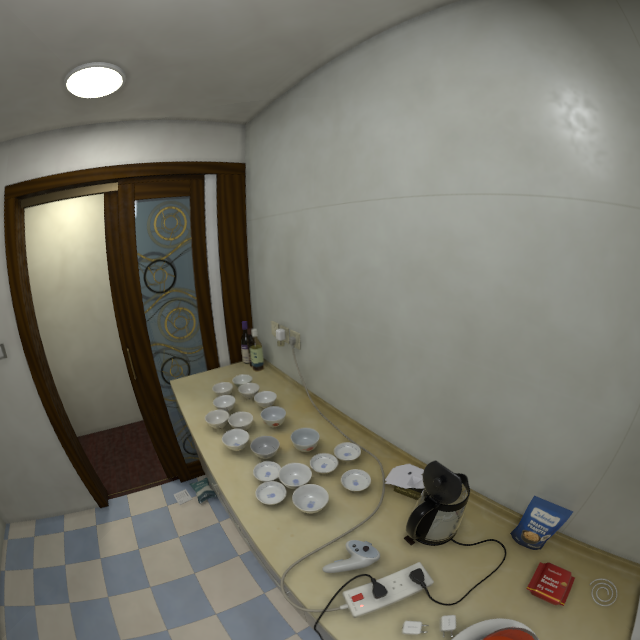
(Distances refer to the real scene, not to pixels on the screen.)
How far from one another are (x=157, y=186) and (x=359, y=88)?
3.863ft

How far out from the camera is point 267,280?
1563mm

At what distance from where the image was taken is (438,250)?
2.363ft

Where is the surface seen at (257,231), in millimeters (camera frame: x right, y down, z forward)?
(-362, -513, 1561)

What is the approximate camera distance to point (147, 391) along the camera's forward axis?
1.499 meters

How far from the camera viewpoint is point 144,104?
36.92 inches

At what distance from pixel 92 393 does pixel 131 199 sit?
2001 mm

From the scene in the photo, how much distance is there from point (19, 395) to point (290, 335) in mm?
1728

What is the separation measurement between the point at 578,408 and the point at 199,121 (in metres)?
2.120

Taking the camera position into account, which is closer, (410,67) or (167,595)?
(410,67)

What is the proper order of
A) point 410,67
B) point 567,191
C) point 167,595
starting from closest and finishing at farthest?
point 567,191, point 410,67, point 167,595

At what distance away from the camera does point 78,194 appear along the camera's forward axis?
1.055 m

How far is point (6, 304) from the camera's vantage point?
0.846 meters

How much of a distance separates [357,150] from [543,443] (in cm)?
107.4

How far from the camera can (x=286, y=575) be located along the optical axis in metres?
0.524

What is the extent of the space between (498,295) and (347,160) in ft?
2.261

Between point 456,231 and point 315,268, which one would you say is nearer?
point 456,231

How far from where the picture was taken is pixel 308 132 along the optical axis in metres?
1.037

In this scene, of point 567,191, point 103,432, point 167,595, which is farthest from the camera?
point 103,432

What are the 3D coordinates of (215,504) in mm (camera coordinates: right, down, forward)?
(-727, 1284, 1590)

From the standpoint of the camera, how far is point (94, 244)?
1.867 m

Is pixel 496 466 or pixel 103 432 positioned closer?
pixel 496 466

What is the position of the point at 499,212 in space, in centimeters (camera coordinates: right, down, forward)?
(43.3, -25.9, 55.4)
